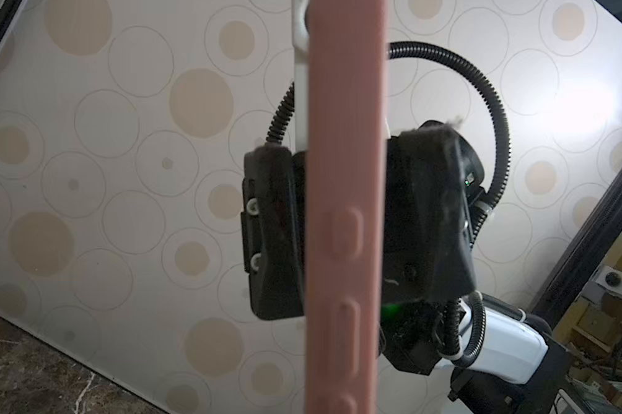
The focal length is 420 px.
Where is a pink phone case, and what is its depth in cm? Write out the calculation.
Position in the image: (345, 14)
Edge pixels: (305, 271), (380, 271)
Size in the image = 380 - 305 = 75 px
Physical size: about 1.1 cm
Depth = focal length * physical size / size in the image = 420 * 1.1 / 75 = 6.2 cm
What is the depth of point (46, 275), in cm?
71.4
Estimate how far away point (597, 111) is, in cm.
73.4
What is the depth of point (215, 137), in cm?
70.1
